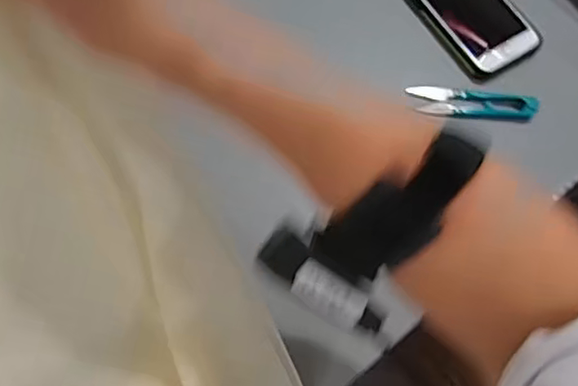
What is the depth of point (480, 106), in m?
0.475
